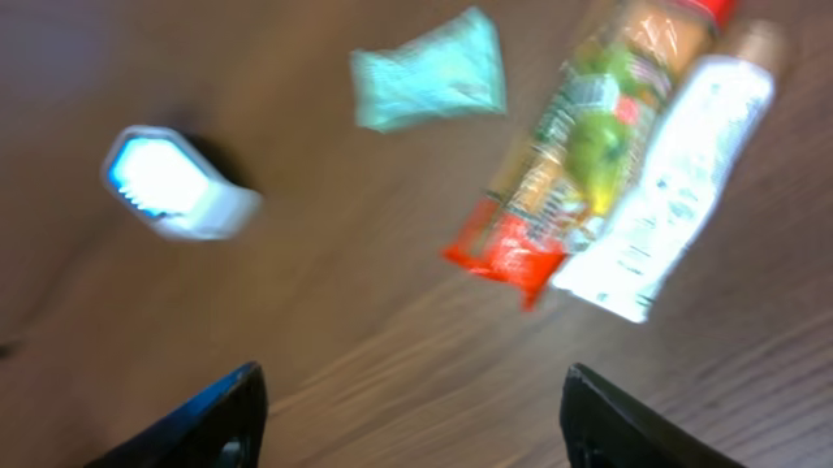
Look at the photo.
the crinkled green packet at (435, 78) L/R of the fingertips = right
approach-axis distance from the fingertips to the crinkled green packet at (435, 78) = 339 millimetres
